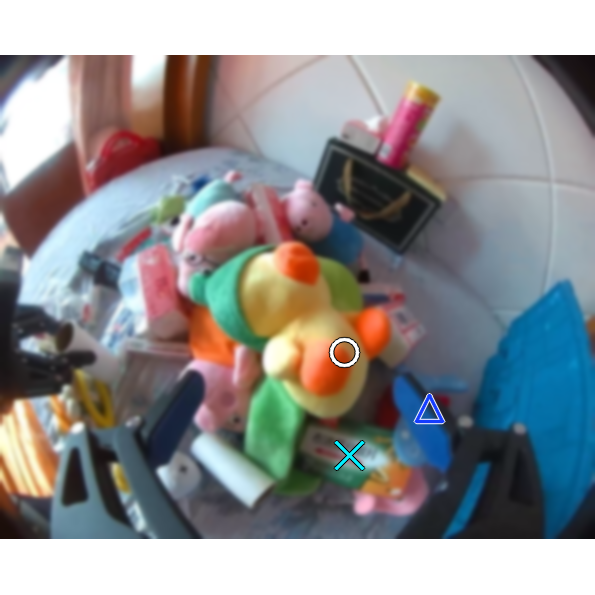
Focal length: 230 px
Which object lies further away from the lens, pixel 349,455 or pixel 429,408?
pixel 349,455

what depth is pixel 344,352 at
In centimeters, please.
14.4

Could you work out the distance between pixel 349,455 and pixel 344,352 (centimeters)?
17.3

